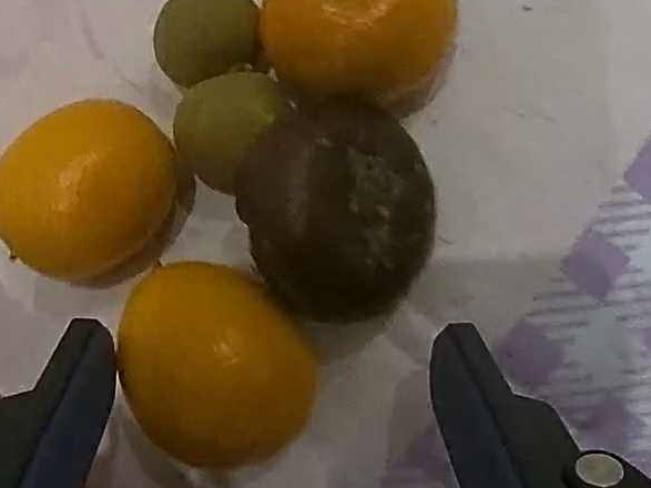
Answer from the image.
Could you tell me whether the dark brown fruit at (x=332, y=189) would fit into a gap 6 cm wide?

yes

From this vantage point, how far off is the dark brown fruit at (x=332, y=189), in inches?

The range from the camera to the dark brown fruit at (x=332, y=189) is 4.7 in.

